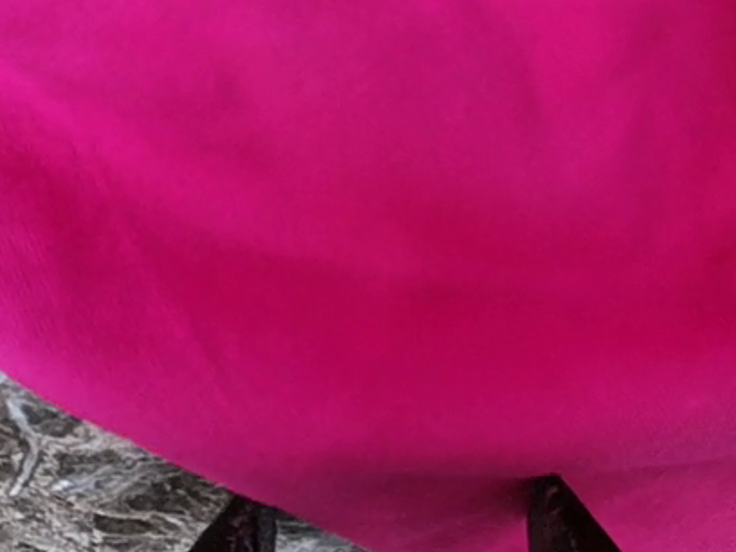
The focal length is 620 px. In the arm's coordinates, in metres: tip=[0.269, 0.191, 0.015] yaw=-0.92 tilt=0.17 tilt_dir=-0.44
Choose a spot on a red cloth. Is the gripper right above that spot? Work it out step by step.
Red cloth: pixel (406, 134)
Where the gripper would land: (402, 502)
Offset right in the image ≈ 0.001 m
Offset up in the image ≈ 0.062 m
Image right, in the arm's axes = (cos(yaw), sin(yaw)) = (cos(-0.92), sin(-0.92)) = (0.606, -0.796)
Image up, in the arm's axes = (-sin(yaw), cos(yaw)) = (0.796, 0.606)
Move = offset right · image right + offset up · image up = 0.001 · (0.606, -0.796) + 0.062 · (0.796, 0.606) = (0.050, 0.037) m
Target = tip + move = (0.269, 0.191) + (0.050, 0.037) = (0.319, 0.228) m
Length of the move = √(0.050² + 0.037²) = 0.062 m
Lined up (within 0.02 m)? 0.062 ≥ 0.02, so no
